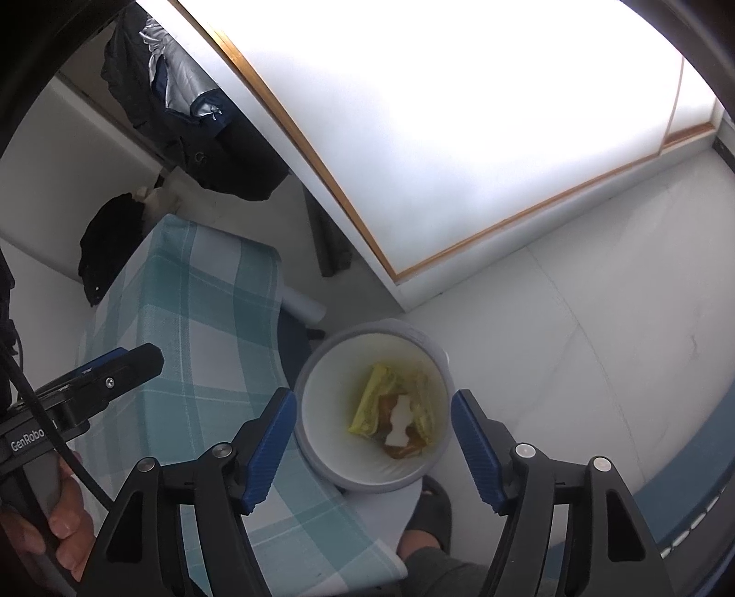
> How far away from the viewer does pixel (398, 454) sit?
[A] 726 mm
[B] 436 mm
B
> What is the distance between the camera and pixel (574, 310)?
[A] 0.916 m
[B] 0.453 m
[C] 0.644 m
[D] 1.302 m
B
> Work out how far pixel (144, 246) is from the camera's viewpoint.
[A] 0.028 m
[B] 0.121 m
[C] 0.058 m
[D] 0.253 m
D
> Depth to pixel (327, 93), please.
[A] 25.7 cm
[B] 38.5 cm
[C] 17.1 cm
C
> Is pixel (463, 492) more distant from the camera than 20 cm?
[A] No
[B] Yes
B
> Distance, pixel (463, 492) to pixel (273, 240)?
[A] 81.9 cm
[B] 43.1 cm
A
